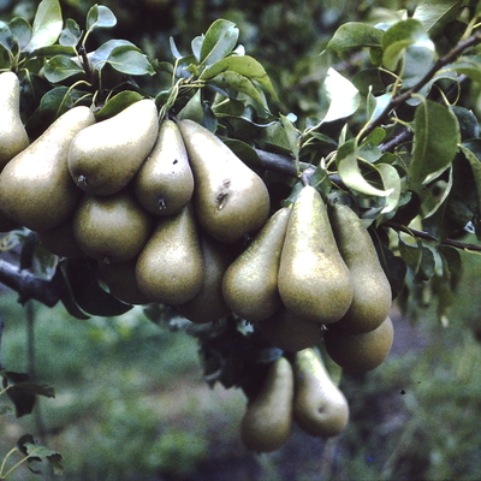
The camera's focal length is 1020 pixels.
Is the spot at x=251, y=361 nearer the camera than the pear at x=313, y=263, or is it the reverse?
pear at x=313, y=263

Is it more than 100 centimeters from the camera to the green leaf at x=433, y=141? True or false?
False.

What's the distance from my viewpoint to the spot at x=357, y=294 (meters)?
0.889

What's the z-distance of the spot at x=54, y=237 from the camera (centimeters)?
95.8

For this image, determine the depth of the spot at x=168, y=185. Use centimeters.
87.6

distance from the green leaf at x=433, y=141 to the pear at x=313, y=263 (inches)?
5.5

